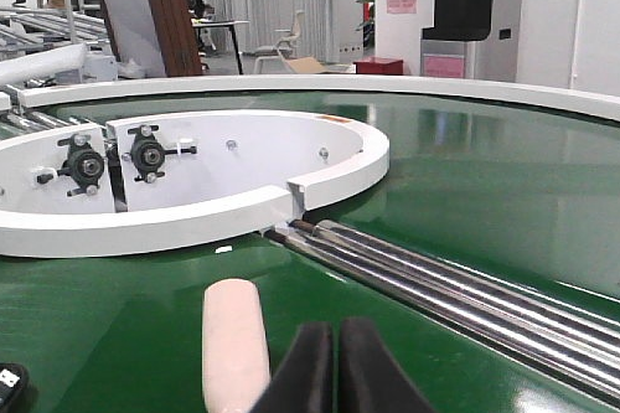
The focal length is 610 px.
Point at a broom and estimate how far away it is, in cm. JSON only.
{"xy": [234, 350], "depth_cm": 35.2}
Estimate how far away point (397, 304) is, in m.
0.520
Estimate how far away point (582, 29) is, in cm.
334.5
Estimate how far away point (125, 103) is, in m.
1.540
